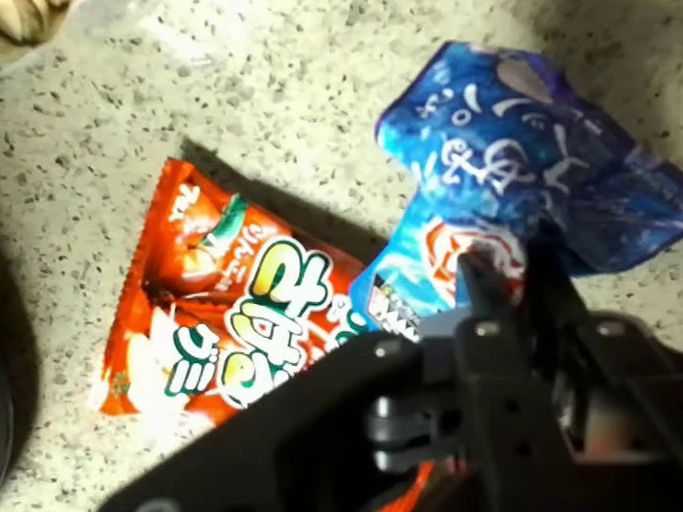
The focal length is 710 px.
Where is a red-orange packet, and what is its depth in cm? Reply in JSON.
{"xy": [212, 271], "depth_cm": 26.3}
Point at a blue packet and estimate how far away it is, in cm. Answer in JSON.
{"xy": [485, 145], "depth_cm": 16.3}
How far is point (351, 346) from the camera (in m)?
0.122
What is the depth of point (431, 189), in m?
0.167
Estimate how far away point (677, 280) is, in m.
0.267
